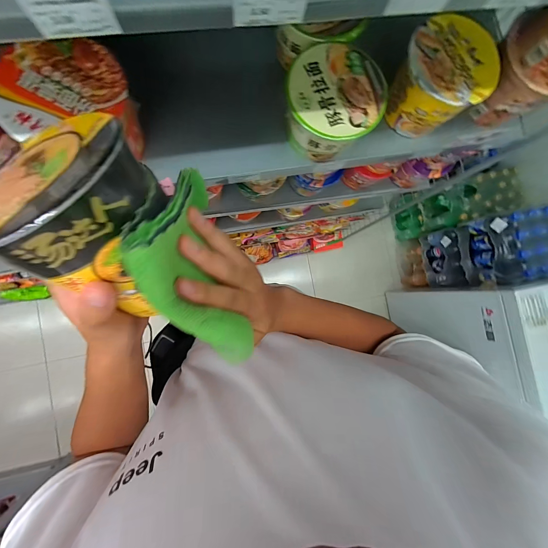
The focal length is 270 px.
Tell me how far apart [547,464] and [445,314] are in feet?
3.960

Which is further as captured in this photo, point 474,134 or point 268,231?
point 268,231

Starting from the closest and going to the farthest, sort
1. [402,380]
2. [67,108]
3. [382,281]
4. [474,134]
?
1. [402,380]
2. [67,108]
3. [474,134]
4. [382,281]

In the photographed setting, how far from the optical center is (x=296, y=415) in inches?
8.64

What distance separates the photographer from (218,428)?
23.2cm

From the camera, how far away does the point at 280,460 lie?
7.58 inches

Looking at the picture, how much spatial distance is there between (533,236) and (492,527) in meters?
1.173

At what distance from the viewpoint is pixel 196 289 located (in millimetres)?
189

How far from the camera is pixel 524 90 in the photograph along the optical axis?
411 millimetres

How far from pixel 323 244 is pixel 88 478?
132.4 centimetres

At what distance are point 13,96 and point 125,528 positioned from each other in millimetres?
444

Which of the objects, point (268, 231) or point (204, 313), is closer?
point (204, 313)

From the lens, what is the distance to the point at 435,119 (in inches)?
16.58

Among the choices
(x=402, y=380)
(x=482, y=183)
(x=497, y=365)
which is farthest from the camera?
(x=482, y=183)

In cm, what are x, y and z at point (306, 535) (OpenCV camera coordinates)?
(1.8, 14.7, 15.2)

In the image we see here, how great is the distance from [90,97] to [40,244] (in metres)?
0.296

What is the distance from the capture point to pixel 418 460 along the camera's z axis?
0.184 m

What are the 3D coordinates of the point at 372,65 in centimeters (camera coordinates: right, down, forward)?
(13.7, -29.4, 37.9)

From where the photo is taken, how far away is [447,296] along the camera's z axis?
118.2 centimetres

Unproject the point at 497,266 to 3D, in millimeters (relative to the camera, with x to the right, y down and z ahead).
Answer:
(857, -29, 1036)

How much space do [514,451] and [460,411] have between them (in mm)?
37

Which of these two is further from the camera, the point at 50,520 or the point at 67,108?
the point at 67,108

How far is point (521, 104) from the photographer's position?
43.8cm
